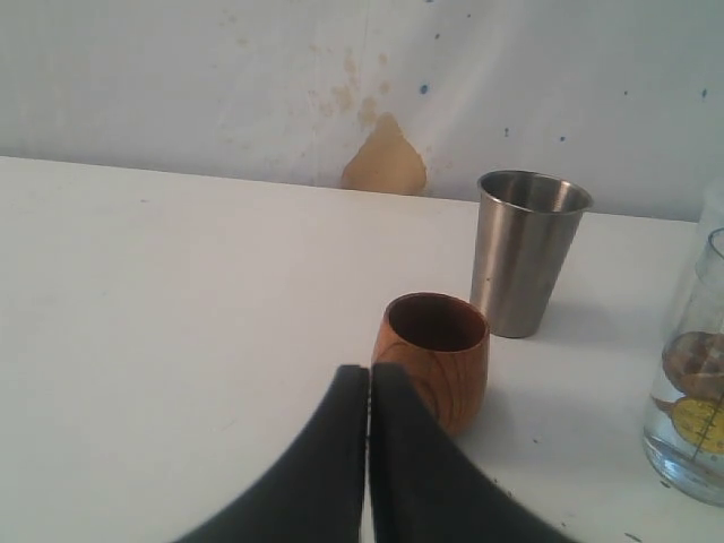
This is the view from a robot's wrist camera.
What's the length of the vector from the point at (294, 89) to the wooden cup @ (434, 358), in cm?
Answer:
Around 48.0 cm.
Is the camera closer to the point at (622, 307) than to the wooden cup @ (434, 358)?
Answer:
No.
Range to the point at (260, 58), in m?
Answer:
Around 0.682 m.
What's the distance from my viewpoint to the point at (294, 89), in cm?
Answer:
Around 70.1 cm.
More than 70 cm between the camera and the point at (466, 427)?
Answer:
No.
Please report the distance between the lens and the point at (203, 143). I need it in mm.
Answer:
Around 736 mm.
